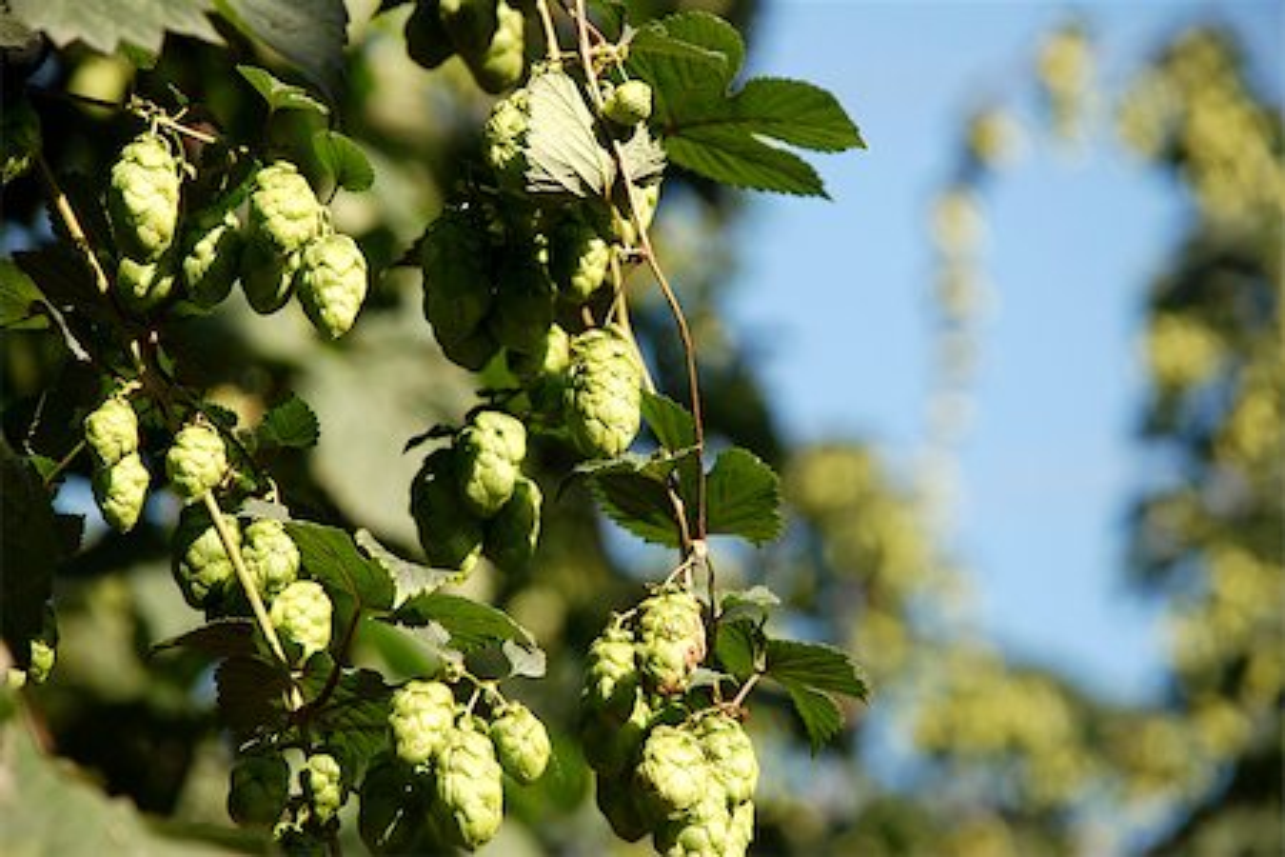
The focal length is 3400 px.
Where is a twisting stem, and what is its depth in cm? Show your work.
Pixel: (686, 355)
Edge pixels: (618, 147), (703, 538)
Apparent size = √((703 − 618)² + (538 − 147)²) = 400 px
Physical size ≈ 12.1 cm
Distance = focal length × physical size ÷ apparent size = 3400 × 12.1 ÷ 400 = 102.8 cm
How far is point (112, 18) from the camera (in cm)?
91.6
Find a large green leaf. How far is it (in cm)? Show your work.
Pixel: (735, 115)
Edge pixels: (635, 41), (823, 184)
Apparent size = √((823 − 635)² + (184 − 41)²) = 236 px
Physical size ≈ 7.5 cm
Distance = focal length × physical size ÷ apparent size = 3400 × 7.5 ÷ 236 = 108.1 cm
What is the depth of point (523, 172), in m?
1.000
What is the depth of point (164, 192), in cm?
96.8
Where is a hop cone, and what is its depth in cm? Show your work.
Pixel: (603, 395)
Edge pixels: (601, 332), (603, 455)
Apparent size = √((603 − 601)² + (455 − 332)²) = 123 px
Physical size ≈ 3.6 cm
Distance = focal length × physical size ÷ apparent size = 3400 × 3.6 ÷ 123 = 99.5 cm
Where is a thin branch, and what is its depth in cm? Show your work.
Pixel: (249, 587)
Edge pixels: (207, 492), (301, 707)
Apparent size = √((301 − 207)² + (707 − 492)²) = 235 px
Physical size ≈ 6.8 cm
Distance = focal length × physical size ÷ apparent size = 3400 × 6.8 ÷ 235 = 98.4 cm
